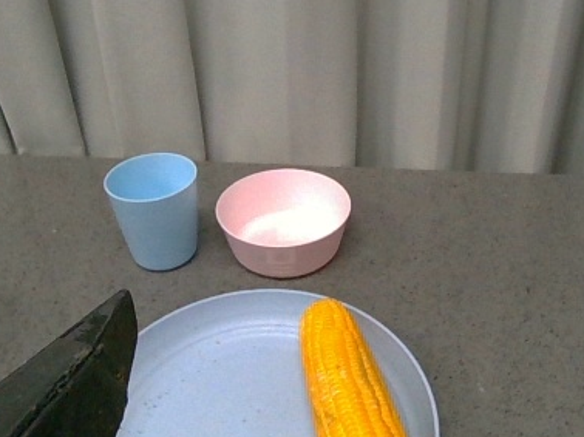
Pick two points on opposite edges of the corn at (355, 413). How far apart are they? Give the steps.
Real size ~ 4.7 cm
Edge pixels: (316, 423), (392, 404)
Apparent size = sqrt((392 - 316)**2 + (423 - 404)**2) = 78 px
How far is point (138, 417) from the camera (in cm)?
40.3
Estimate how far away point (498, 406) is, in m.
0.415
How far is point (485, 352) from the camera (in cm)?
45.5
